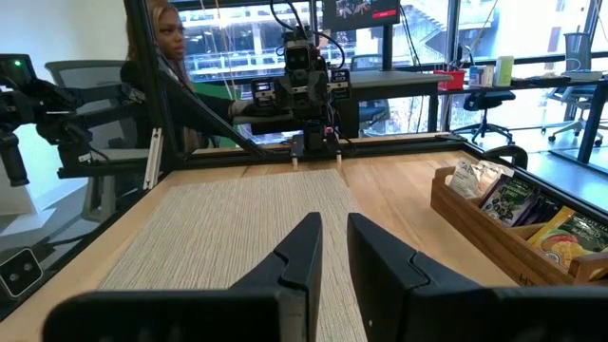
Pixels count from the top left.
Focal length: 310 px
Lateral shift needed to align the end effector with the wooden box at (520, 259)?
a. left 21 centimetres
b. right 21 centimetres
Answer: b
how far forward must the claw go to be level with the wooden box
a. 69 centimetres
b. 17 centimetres
c. 35 centimetres
Answer: b
